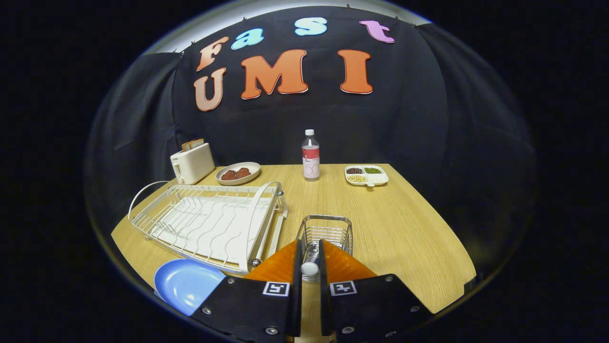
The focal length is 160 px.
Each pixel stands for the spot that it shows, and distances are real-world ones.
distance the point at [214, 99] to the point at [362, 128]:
31.4 inches
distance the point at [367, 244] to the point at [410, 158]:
24.2 inches
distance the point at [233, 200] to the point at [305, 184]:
9.0 inches
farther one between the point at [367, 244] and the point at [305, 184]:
the point at [305, 184]
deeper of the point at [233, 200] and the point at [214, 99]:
the point at [214, 99]
